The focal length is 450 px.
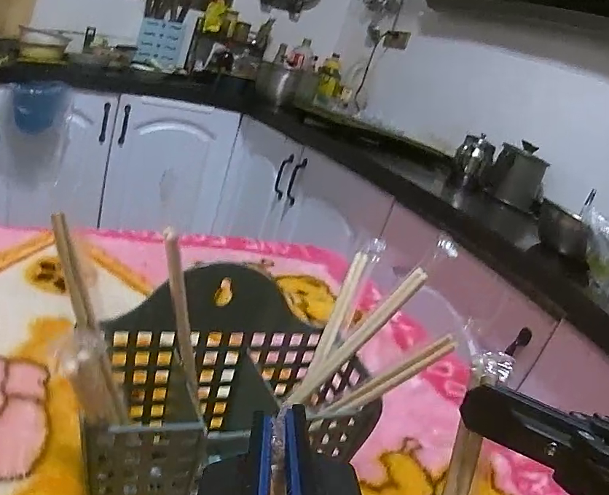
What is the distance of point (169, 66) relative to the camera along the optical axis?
67.78 inches

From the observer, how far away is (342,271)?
2.474 ft

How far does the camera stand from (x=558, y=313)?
515 mm

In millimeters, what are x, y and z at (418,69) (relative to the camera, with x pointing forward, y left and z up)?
(1577, -433, 683)

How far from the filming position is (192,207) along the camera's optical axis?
5.023ft

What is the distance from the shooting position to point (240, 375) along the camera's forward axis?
28.6 cm

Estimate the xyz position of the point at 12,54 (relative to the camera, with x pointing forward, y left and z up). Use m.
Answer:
(1.294, 1.041, 0.768)

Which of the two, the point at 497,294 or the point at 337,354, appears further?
the point at 497,294

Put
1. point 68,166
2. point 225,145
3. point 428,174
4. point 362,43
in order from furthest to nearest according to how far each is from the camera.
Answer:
1. point 362,43
2. point 225,145
3. point 68,166
4. point 428,174

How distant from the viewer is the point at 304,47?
1.655 metres

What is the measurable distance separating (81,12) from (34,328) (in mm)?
1668

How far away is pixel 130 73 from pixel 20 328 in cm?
123.6

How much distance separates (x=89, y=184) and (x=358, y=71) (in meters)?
1.173

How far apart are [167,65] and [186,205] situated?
65.9 cm

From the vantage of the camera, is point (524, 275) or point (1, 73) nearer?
point (524, 275)

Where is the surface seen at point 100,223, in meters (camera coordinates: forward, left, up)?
(1.417, 0.684, 0.099)

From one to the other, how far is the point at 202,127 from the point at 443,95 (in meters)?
0.821

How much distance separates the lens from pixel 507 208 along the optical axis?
965mm

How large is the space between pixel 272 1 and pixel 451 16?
2.674 feet

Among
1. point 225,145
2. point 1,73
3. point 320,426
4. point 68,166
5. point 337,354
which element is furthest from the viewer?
point 225,145

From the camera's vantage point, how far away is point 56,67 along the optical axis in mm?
1125

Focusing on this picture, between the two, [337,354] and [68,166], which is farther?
[68,166]

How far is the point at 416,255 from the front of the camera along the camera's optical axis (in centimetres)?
76.0
